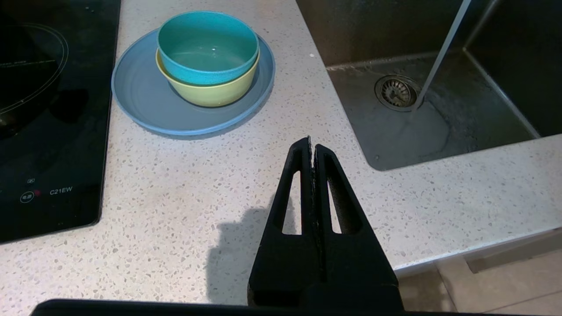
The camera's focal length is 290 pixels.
1. Find which of the point at (304, 62) and the point at (335, 14) lies farther from the camera. Answer in JSON.
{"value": "point at (335, 14)"}
2. Tell me the distance from the viewpoint to the point at (168, 75). Answer in m. Answer in JSON.
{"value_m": 0.305}
3. Which of the two, the point at (469, 134) or the point at (29, 38), is further from the camera? Answer in JSON.
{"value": "point at (469, 134)"}
4. Of the point at (170, 12) and the point at (235, 231), which sits deeper in the scene? Answer in JSON.
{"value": "point at (170, 12)"}
